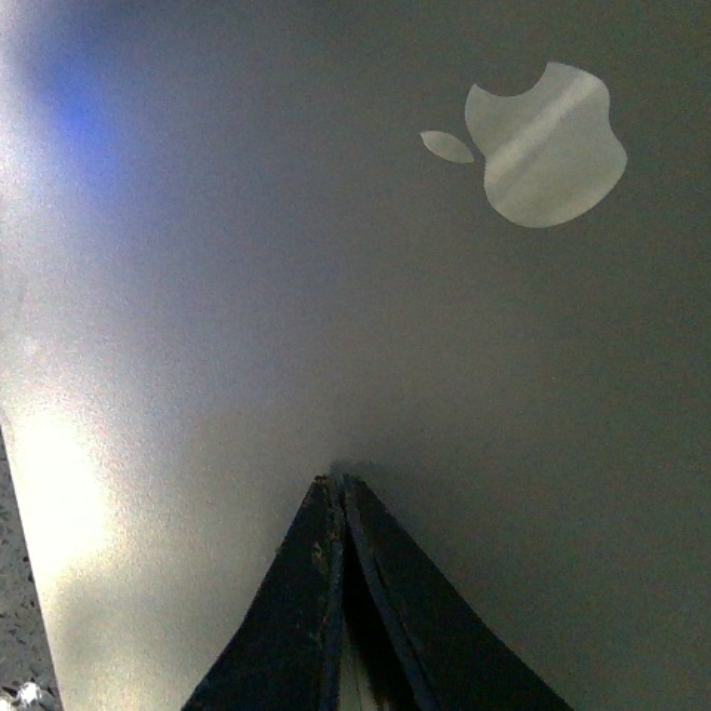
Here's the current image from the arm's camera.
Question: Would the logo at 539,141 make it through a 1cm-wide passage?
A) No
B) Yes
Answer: A) No

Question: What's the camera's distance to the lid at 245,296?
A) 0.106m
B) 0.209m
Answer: A) 0.106m

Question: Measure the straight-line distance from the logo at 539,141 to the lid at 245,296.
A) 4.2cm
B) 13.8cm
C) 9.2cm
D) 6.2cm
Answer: D) 6.2cm

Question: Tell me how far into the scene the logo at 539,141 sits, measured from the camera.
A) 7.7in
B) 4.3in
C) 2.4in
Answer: B) 4.3in

